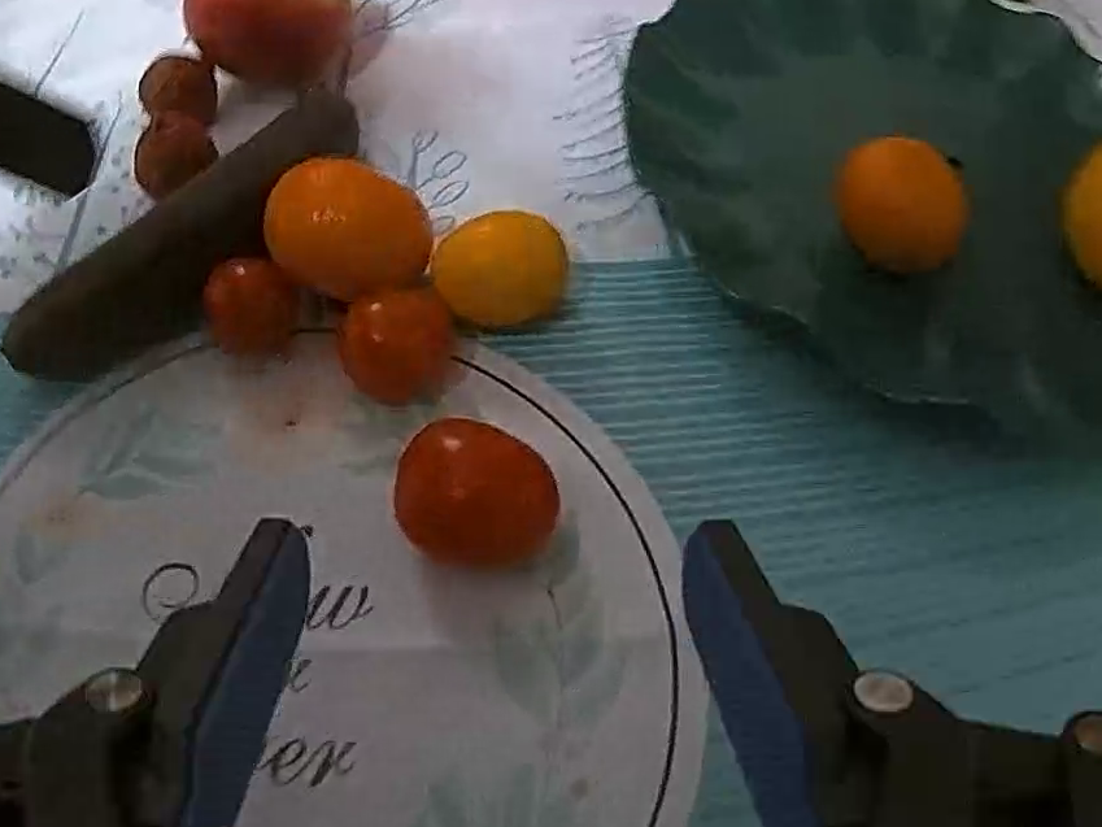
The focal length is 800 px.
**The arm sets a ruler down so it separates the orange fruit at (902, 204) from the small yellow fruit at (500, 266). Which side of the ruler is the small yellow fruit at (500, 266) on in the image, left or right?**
Left.

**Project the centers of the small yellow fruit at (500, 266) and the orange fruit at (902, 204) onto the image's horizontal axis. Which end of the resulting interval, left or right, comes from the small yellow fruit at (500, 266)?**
Left.

